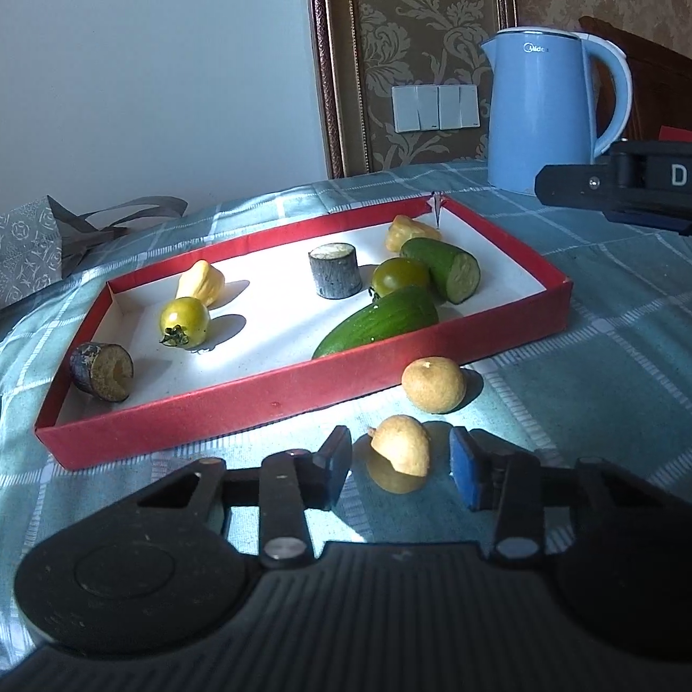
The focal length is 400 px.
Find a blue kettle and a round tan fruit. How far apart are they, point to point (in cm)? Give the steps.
Blue kettle: pixel (543, 99), depth: about 41.0 cm
Round tan fruit: pixel (434, 382), depth: about 17.6 cm
Gap across the image: about 35.8 cm
Depth gap = 41.0 - 17.6 = 23.4 cm
Total distance = sqrt(gap across the image^2 + depth gap^2) = sqrt(35.8^2 + 23.4^2) = 42.8 cm
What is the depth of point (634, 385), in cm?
19.1
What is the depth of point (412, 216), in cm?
35.7
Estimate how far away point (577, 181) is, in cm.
13.6
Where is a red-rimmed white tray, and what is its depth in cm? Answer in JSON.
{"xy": [291, 382], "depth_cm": 17.4}
